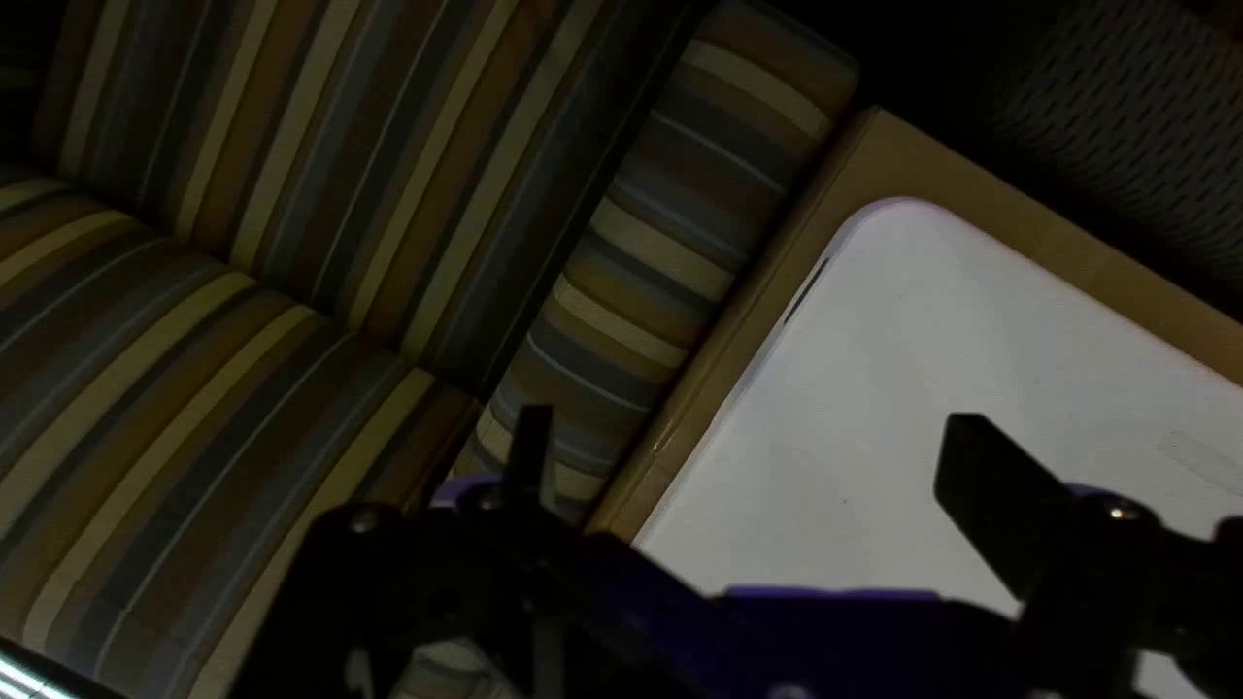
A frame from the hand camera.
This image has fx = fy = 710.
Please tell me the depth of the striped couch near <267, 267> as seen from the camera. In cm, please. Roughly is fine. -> 80 cm.
